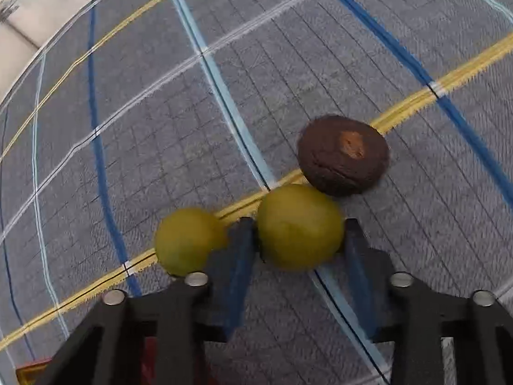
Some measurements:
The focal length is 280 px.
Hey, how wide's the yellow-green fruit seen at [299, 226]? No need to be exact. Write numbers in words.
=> Three centimetres.
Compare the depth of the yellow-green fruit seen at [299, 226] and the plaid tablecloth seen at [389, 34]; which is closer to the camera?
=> The yellow-green fruit.
